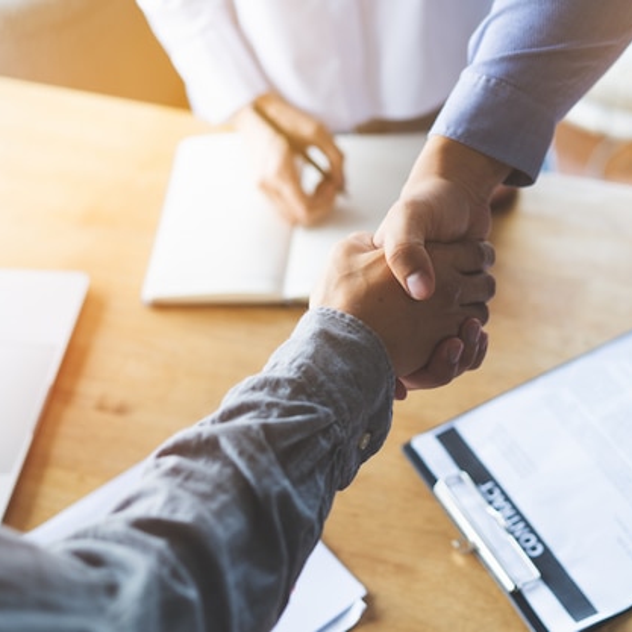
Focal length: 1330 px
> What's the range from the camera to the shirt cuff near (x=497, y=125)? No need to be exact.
1072 mm
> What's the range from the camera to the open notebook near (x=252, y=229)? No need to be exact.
1186 mm
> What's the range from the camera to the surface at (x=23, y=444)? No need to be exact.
1050 mm
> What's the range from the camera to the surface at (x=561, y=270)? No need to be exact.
1159 mm
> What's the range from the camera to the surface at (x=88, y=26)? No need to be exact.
1541 mm
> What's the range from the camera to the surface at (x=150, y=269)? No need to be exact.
1170 mm
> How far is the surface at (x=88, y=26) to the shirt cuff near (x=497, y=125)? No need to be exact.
668 mm
